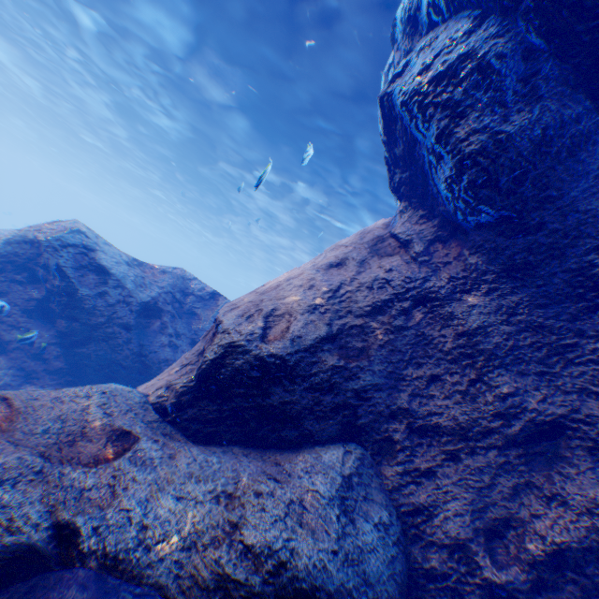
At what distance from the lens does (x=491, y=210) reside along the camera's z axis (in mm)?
3605

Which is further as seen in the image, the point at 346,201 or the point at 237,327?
the point at 346,201

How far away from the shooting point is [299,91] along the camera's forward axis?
32.9 feet

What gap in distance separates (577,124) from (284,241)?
23059mm

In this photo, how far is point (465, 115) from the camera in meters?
3.35

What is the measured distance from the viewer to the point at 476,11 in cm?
331

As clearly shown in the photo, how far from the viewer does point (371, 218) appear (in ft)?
50.4

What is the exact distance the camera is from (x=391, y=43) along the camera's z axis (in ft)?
16.3

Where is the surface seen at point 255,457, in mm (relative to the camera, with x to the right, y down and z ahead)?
(-529, 1916, 3639)

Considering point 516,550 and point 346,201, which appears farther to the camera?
point 346,201

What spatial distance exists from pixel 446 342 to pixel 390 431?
1378 millimetres

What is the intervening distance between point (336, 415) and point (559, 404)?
8.16 feet

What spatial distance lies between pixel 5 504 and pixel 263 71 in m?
12.1

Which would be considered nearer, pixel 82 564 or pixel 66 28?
pixel 82 564

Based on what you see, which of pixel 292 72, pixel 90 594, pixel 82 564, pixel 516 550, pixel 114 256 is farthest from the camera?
pixel 292 72

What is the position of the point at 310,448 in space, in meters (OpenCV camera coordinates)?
(0.13, 1.86, 3.73)

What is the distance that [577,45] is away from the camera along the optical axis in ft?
9.36

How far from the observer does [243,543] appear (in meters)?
2.67

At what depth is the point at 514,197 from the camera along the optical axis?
3.48 m

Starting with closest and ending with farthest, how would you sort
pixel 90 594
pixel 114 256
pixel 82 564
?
pixel 82 564, pixel 90 594, pixel 114 256

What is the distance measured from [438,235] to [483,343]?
5.42ft

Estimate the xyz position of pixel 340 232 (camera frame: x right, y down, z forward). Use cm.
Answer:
(254, -418, 1872)

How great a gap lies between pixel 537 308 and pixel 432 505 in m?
2.63
